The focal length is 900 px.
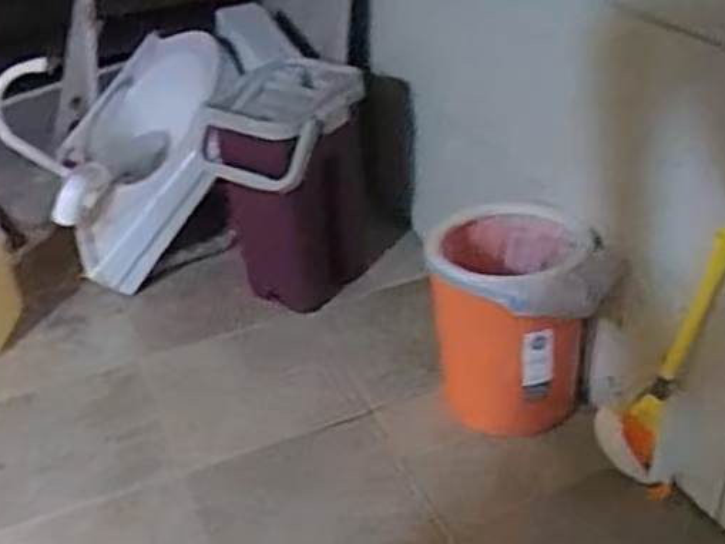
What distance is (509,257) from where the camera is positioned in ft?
4.370

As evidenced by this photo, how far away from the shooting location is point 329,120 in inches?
58.84

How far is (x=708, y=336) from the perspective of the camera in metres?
1.046

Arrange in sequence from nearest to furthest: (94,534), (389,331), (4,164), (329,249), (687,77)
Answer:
(687,77) → (94,534) → (389,331) → (329,249) → (4,164)

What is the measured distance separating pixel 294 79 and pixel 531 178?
1.478ft

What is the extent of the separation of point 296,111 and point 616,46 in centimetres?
61.1

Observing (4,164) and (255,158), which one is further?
(4,164)

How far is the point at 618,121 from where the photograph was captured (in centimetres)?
124.2

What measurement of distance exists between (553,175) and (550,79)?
0.239m

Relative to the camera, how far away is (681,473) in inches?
44.22

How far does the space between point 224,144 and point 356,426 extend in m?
0.491

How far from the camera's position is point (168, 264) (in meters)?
1.670

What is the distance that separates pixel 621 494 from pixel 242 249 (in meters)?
0.883

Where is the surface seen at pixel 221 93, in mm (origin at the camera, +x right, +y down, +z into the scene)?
(-259, -329, 1660)

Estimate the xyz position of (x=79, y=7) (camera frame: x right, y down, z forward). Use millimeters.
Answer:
(-571, -533, 1830)

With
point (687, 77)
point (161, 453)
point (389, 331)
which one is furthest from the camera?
point (389, 331)

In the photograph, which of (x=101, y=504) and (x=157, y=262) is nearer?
(x=101, y=504)

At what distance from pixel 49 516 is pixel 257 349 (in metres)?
0.451

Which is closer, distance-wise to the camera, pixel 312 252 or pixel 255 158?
pixel 255 158

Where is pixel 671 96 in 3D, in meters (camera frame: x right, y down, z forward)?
(0.381, -0.217, 1.090)

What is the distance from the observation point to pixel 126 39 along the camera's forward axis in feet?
7.636

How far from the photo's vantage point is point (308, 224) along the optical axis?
169.8 centimetres

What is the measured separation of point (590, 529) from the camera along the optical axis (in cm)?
112.1
